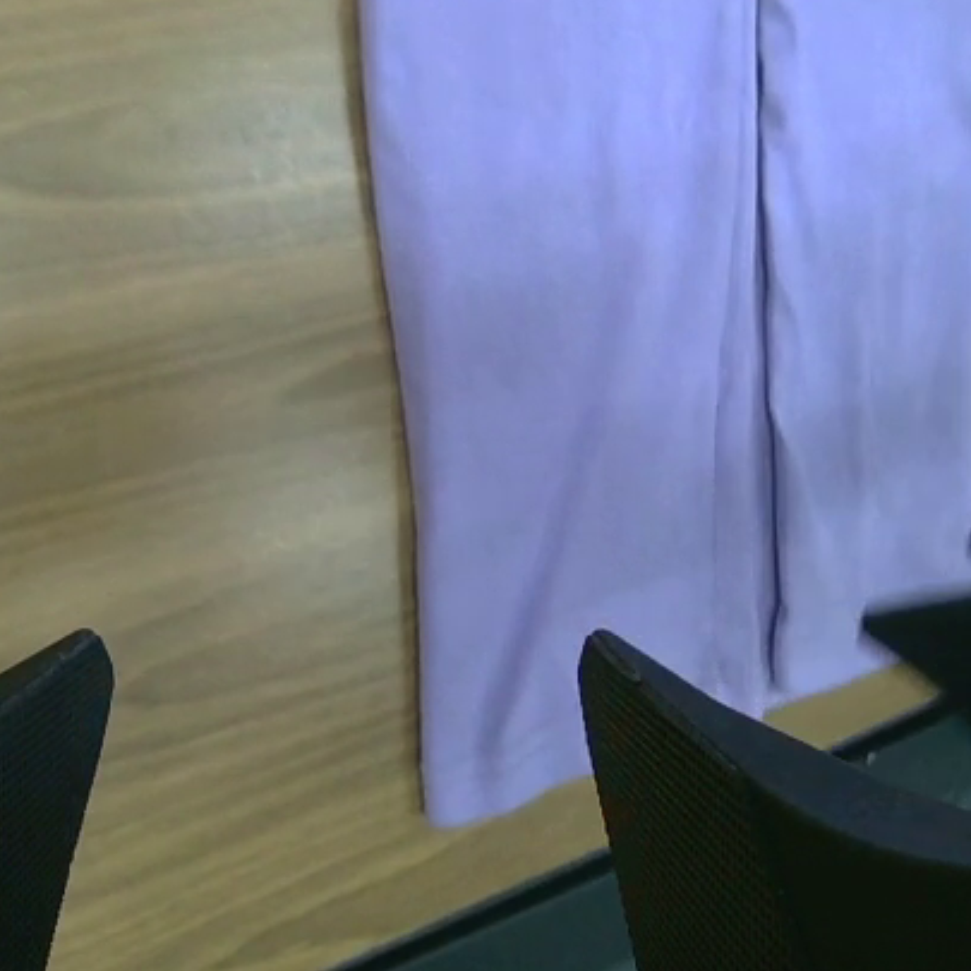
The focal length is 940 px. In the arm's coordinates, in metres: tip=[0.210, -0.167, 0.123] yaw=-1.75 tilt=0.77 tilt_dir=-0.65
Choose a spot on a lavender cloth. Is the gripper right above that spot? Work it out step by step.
Lavender cloth: pixel (677, 173)
Spot straight below the gripper: (186, 527)
Error right in the image ≈ 0.152 m
Error up in the image ≈ 0.098 m
Image right, in the arm's axes = (cos(yaw), sin(yaw)) = (cos(-1.75), sin(-1.75)) = (-0.178, -0.984)
Image up, in the arm's axes = (-sin(yaw), cos(yaw)) = (0.984, -0.178)
Move = error right × image right + error up × image up = 0.152 × (-0.178, -0.984) + 0.098 × (0.984, -0.178) = (0.069, -0.167) m
New position = tip + move = (0.210, -0.167) + (0.069, -0.167) = (0.279, -0.334) m
Distance to move = √(0.069² + (-0.167)²) = 0.181 m
Lined up (within 0.02 m)? 0.181 ≥ 0.02, so no
